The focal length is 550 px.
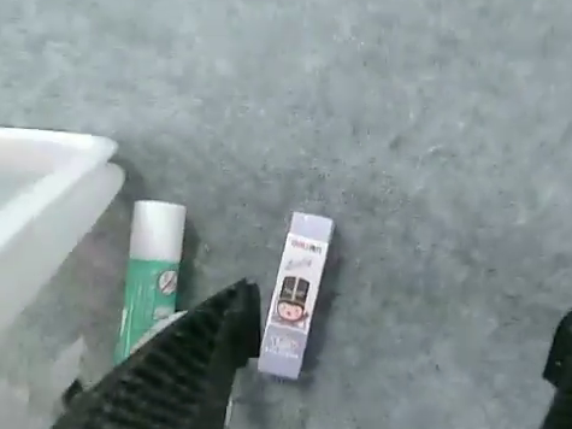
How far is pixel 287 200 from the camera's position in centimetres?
22.2

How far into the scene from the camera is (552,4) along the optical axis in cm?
21.6

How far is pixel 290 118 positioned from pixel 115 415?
0.16 m

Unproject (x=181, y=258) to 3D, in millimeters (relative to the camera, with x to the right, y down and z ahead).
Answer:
(-43, 18, 225)

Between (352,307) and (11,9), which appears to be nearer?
(352,307)

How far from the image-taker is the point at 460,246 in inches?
8.30

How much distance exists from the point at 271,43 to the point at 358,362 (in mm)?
134

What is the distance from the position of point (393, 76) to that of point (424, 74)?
0.01 metres

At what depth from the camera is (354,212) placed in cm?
21.8

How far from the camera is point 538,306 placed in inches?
8.08

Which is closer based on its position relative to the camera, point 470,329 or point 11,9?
point 470,329

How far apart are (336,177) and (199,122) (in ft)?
0.20

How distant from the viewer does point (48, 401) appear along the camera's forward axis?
226 millimetres

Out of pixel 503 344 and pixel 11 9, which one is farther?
pixel 11 9

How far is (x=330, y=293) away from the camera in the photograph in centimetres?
21.6

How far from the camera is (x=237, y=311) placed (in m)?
0.12

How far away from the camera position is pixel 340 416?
211 mm

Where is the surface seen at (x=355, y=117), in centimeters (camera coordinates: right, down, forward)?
(2.8, -3.9, 22.1)

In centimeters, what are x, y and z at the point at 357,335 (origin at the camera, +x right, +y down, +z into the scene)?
(2.8, 4.8, 21.3)

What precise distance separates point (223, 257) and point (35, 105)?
0.11 meters
